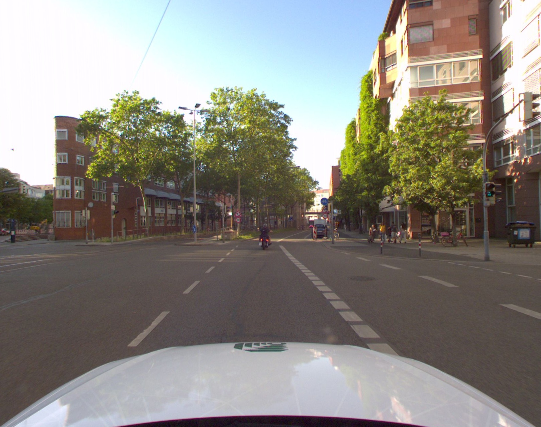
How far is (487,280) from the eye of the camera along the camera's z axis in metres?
8.17

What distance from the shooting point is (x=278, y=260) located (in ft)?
43.9

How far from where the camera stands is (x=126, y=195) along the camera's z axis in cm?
5724

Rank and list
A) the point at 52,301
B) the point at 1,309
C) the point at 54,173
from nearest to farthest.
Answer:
1. the point at 1,309
2. the point at 52,301
3. the point at 54,173

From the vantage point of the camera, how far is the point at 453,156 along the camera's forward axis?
2146cm

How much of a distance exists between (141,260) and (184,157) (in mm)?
31267

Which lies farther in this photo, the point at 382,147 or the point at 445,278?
the point at 382,147

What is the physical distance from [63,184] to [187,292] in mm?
55915

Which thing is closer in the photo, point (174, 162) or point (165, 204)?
point (174, 162)

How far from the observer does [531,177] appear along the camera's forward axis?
23629 millimetres

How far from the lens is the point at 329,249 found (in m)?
19.3

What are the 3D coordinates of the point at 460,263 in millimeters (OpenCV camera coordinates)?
(6860, 1810, 12012)

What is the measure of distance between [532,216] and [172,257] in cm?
2471

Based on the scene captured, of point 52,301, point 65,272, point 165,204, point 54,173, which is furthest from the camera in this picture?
point 165,204

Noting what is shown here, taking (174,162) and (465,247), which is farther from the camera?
(174,162)

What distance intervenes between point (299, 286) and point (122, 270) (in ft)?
20.6

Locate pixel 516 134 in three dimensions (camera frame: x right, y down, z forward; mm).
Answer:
(18265, -5840, 25114)

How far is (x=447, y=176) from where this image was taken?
64.7ft

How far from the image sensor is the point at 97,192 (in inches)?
1950

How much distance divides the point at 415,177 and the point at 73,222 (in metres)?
44.8

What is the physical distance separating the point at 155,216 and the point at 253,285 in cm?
6416

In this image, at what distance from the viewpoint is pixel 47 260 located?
14223 mm

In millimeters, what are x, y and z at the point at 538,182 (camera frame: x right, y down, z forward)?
(18717, -2129, 23593)
